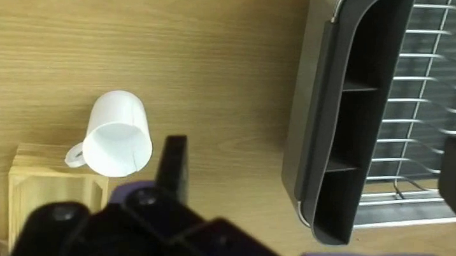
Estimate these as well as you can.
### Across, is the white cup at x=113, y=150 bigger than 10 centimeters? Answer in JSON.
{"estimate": false}

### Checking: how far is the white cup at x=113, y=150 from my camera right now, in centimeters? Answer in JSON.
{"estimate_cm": 51.8}

